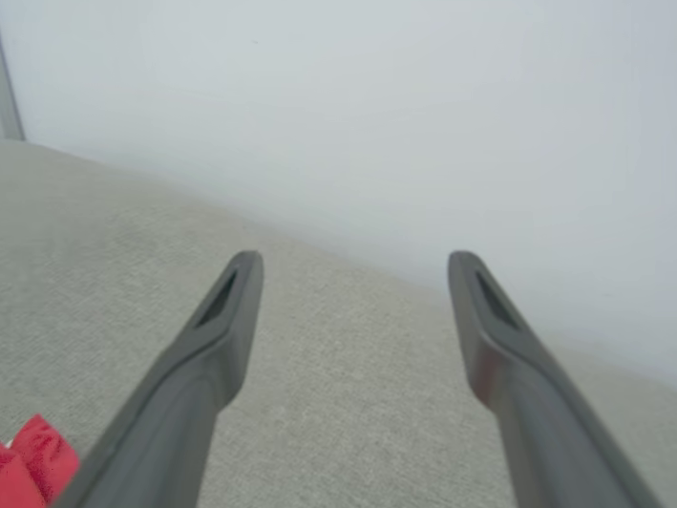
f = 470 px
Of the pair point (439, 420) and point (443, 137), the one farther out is point (443, 137).
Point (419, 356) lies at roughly three hundred sixty-six millimetres from the camera.
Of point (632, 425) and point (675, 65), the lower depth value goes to point (632, 425).
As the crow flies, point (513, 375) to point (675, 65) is four hundred seventy-two millimetres.
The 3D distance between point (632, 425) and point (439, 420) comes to one hundred fifty-three millimetres.
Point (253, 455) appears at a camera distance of two hundred seventy-five millimetres.
